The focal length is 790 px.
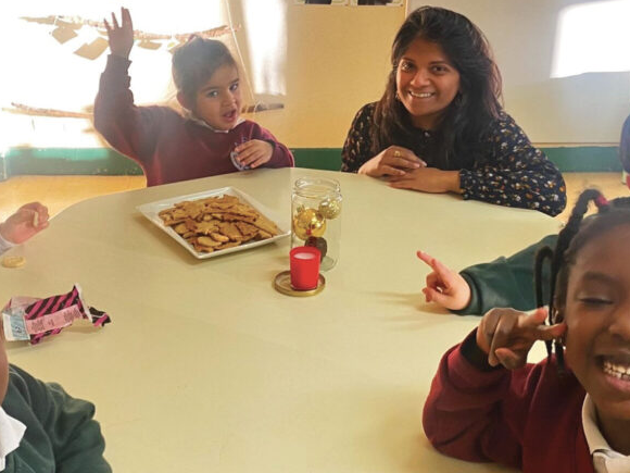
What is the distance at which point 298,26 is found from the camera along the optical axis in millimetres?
3642

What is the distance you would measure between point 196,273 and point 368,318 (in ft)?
1.19

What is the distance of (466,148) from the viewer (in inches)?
79.1

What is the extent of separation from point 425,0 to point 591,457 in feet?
10.0

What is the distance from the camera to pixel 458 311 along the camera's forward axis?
1367mm

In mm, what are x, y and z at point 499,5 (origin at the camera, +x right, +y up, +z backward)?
(855, 1070, -3680)

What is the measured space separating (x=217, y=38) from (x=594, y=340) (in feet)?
9.82

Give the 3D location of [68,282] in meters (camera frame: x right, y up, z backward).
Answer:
(-0.46, -0.08, -1.45)

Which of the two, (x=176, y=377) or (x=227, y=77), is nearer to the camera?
(x=176, y=377)

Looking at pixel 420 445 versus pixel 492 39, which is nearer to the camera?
pixel 420 445

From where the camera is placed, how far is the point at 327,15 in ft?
11.9

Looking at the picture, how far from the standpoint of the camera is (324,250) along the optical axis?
5.13 feet

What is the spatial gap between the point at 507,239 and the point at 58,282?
91 cm

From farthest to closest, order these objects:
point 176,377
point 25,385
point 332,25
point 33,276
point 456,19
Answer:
point 332,25 → point 456,19 → point 33,276 → point 176,377 → point 25,385

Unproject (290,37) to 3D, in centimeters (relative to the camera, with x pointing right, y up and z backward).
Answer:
(-11, 92, -365)

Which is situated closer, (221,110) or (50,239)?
(50,239)

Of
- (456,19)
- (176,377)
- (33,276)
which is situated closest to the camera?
(176,377)

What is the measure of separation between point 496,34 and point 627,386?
10.3ft

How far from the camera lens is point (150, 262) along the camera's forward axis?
154 centimetres

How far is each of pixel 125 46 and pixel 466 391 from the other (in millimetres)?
1413

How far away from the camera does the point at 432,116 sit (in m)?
2.04

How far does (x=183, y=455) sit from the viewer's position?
39.8 inches

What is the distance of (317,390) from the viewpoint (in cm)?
114
